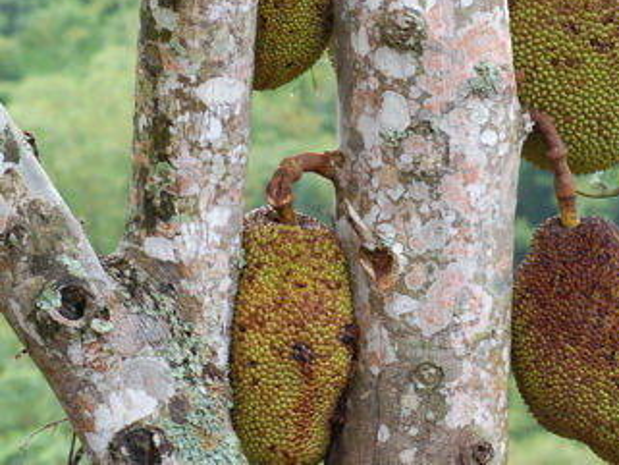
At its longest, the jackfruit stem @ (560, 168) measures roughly 0.14 m.
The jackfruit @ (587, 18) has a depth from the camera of 1.89 m.
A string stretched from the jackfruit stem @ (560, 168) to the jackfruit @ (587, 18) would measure 0.18 m.
